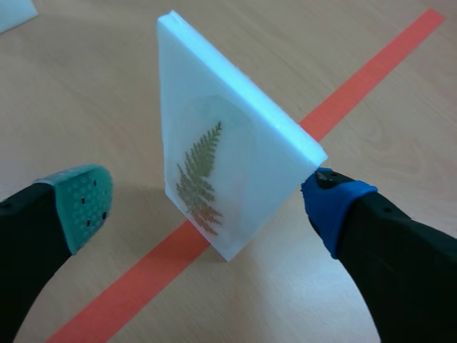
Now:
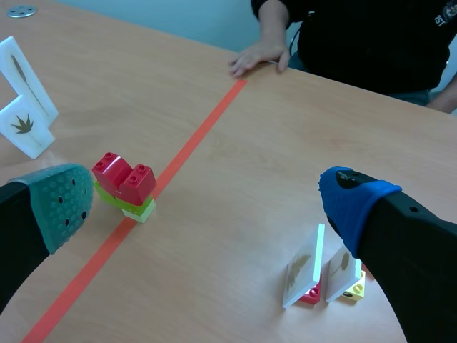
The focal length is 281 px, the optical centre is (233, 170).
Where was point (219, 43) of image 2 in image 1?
out of view
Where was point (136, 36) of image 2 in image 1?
out of view
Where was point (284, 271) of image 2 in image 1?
out of view
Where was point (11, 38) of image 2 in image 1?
out of view
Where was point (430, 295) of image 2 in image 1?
on the gripper
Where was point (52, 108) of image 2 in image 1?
out of view
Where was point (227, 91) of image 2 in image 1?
[405, 25]
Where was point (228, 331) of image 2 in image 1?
out of view
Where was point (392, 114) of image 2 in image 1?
out of view
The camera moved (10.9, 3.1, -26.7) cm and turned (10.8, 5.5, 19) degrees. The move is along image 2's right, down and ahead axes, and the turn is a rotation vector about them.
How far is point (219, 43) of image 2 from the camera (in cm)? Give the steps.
Match in image 1: out of view, so can't triangulate
Estimated depth ≈ 113.3 cm
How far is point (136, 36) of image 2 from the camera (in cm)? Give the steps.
Match in image 1: out of view, so can't triangulate
Estimated depth ≈ 70.6 cm
